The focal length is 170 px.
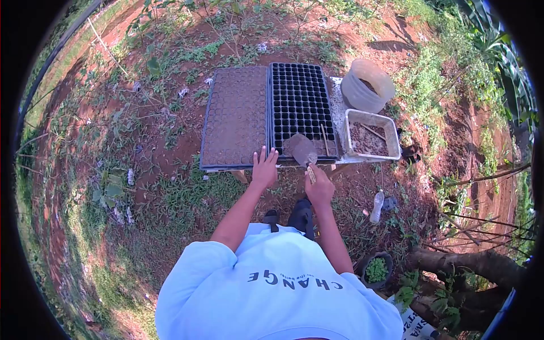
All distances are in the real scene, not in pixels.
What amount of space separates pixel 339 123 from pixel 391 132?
28.6 centimetres

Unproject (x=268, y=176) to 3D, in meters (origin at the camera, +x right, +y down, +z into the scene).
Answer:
(-0.034, 0.018, 0.569)

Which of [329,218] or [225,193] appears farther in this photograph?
[225,193]

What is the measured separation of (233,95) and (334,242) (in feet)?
2.278

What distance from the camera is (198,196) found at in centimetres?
135.4

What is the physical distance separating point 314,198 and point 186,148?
1.279 m

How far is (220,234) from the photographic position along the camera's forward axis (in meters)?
0.365

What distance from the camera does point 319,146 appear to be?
683 mm

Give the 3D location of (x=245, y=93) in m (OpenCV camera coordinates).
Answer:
(-0.151, -0.347, 0.715)

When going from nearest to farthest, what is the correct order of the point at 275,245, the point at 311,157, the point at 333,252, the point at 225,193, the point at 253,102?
the point at 275,245 < the point at 333,252 < the point at 311,157 < the point at 253,102 < the point at 225,193

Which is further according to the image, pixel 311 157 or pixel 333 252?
pixel 311 157

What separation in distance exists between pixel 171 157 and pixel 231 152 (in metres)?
1.036

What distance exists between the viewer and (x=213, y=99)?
0.692 m

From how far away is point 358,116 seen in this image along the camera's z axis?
28.55 inches

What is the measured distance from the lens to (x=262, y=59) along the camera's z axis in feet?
5.449

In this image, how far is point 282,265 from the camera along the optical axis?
281 mm

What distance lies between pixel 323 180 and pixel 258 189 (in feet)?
0.636

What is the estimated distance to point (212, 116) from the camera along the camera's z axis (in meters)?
0.676

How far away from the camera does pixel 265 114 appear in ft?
2.283

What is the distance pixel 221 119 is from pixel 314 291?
0.678 metres

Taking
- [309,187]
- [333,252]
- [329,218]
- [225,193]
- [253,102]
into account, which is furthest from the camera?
[225,193]

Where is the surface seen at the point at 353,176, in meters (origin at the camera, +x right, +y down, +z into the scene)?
(0.666, 0.043, 1.455)

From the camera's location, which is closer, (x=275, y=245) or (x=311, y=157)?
(x=275, y=245)
